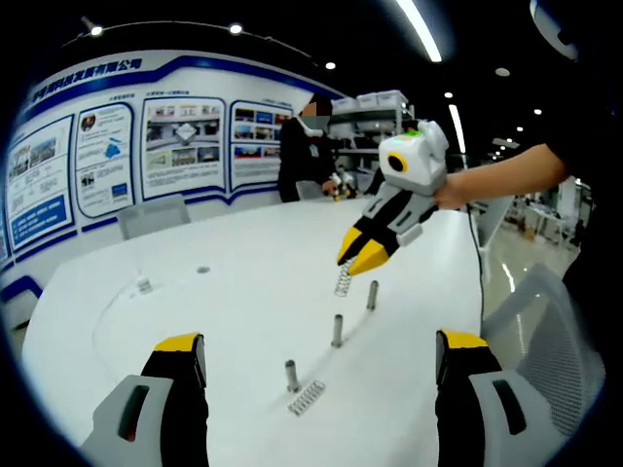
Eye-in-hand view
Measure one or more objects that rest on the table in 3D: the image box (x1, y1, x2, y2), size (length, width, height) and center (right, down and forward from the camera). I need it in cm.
- metal cylindrical pin: [285, 360, 300, 393]; [1.3, 0.6, 5.9]; [-2.3, 16.3, 18.9] cm

